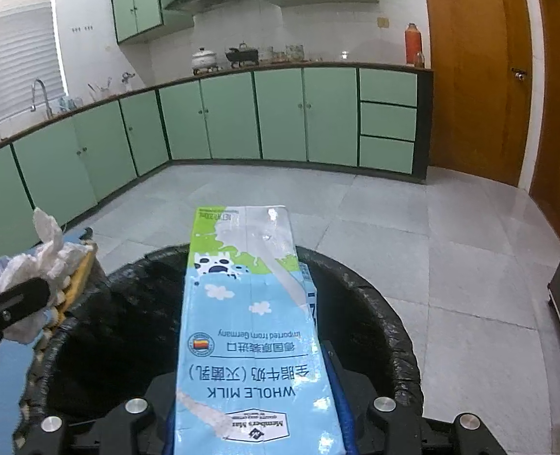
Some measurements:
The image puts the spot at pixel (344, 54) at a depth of 2.10 m.
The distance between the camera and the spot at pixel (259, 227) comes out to 0.14 m.
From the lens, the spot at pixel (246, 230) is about 0.14 m away.
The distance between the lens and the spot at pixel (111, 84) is 2.30 m.
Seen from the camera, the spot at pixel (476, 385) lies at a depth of 0.63 m.
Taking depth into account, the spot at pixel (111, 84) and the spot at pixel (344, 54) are 2.10 m apart.
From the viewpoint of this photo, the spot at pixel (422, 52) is 1.81 m away.
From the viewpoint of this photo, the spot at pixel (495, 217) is 1.48 m away.
